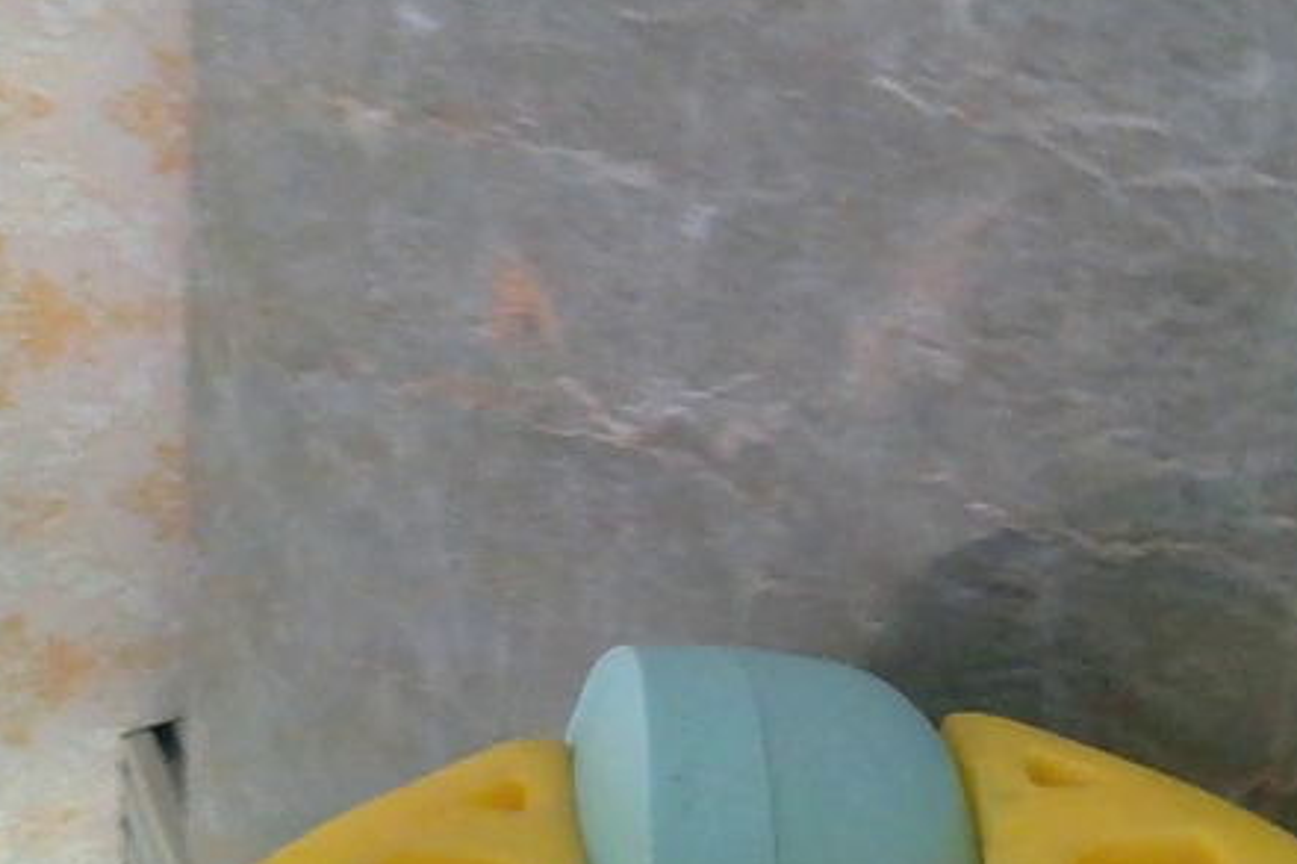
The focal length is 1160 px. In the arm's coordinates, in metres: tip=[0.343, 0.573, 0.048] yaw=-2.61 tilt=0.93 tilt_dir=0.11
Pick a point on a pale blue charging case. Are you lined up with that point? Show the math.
Pale blue charging case: pixel (770, 835)
Spot straight below the gripper: (966, 716)
Offset right in the picture ≈ 0.019 m (as if seen from straight overhead; perspective puts the point's pixel left of the landing spot)
Offset up in the picture ≈ 0.010 m (as if seen from straight overhead; perspective puts the point's pixel below the landing spot)
Picture right, in the arm's axes = (cos(yaw), sin(yaw)) = (cos(-2.61), sin(-2.61)) = (-0.862, -0.507)
Picture up, in the arm's axes = (-sin(yaw), cos(yaw)) = (0.507, -0.862)
Move = offset right × picture right + offset up × picture up = 0.019 × (-0.862, -0.507) + 0.010 × (0.507, -0.862) = (-0.011, -0.018) m
Goal = tip + move = (0.343, 0.573) + (-0.011, -0.018) = (0.332, 0.555) m
Length of the move = √((-0.011)² + (-0.018)²) = 0.021 m
Lined up (within 0.02 m)? 0.021 ≥ 0.02, so no
